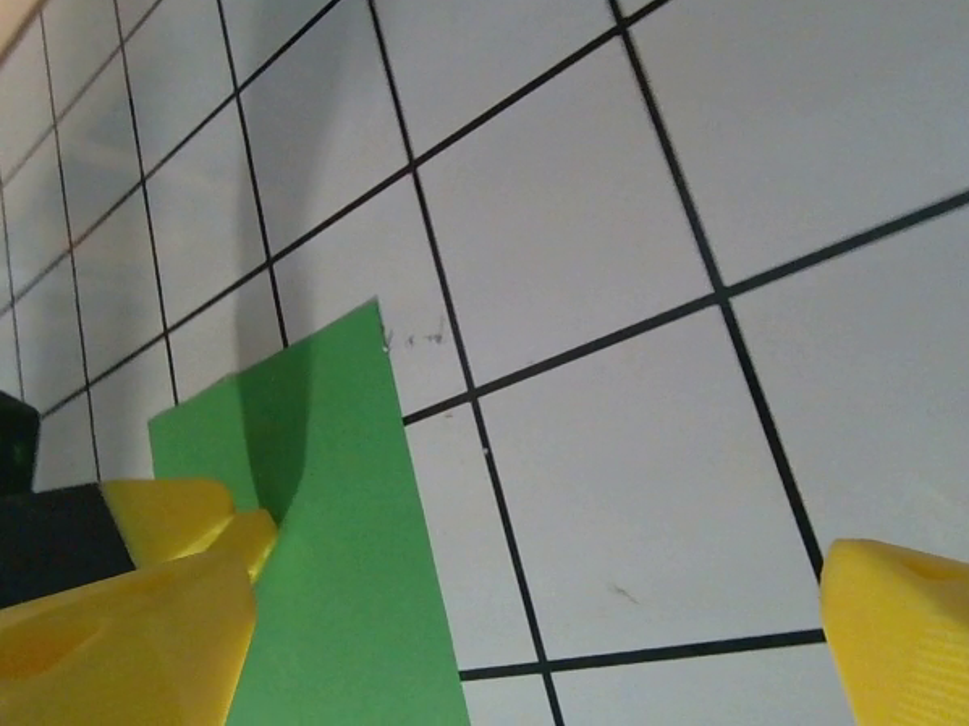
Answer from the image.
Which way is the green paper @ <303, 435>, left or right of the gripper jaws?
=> Left.
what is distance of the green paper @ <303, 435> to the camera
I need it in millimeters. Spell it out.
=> Two hundred ninety-seven millimetres.
